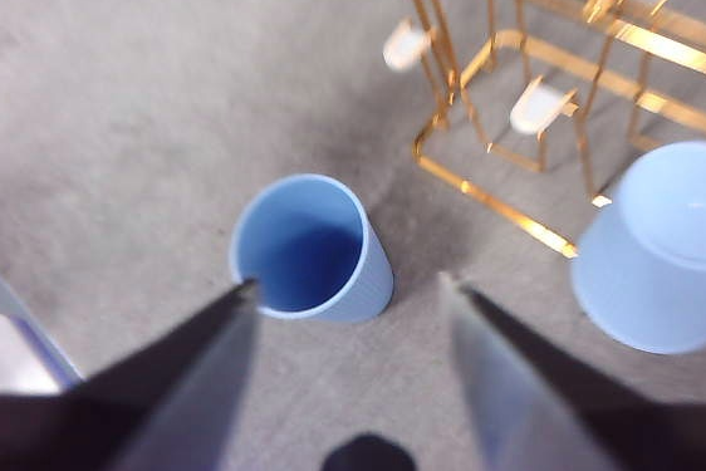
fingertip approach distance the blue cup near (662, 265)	8.5 centimeters
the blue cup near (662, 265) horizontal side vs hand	Right
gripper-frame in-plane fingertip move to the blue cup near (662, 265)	Right 12.1 centimeters and down 4.2 centimeters
